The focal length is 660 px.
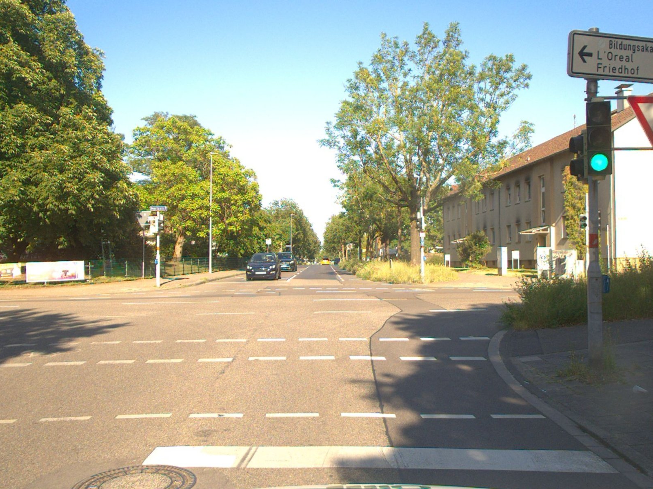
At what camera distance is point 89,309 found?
61.1 ft

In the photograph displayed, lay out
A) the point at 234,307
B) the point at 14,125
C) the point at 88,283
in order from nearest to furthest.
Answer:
the point at 234,307 → the point at 14,125 → the point at 88,283

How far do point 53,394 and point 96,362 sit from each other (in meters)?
2.04

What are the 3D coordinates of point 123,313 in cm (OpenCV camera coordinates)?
(-524, 169, 1718)

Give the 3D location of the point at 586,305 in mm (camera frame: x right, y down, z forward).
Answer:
(4656, 1050, 11700)

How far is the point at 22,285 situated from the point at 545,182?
31511 mm

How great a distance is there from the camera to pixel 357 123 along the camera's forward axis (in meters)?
34.4

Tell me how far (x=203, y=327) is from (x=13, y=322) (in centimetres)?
507

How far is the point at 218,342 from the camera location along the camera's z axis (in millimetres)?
10939

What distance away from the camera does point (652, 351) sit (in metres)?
8.60

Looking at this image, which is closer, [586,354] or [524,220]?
[586,354]

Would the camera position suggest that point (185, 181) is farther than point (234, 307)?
Yes

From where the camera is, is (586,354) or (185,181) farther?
(185,181)

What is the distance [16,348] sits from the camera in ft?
36.0

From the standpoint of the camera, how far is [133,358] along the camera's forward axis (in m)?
9.67

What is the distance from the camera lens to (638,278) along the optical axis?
12432 mm

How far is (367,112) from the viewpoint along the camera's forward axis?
114 feet

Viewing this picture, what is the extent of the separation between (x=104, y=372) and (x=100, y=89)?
28.1 metres

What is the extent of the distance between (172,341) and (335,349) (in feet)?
10.1

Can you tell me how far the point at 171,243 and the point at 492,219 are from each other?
3071 cm

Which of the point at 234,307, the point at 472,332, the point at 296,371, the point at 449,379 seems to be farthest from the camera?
the point at 234,307

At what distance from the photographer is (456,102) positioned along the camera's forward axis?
107ft

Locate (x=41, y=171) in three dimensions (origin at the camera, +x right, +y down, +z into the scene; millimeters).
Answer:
(-11615, -2835, 27196)
